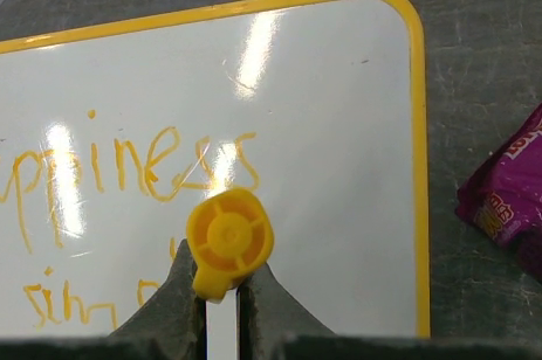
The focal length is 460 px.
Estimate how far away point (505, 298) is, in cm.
28.0
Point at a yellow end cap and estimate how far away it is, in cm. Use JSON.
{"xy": [239, 254], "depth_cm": 8.0}
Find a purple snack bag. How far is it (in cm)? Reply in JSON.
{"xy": [535, 196], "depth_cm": 23.5}
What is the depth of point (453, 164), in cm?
32.7
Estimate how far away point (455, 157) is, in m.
0.329
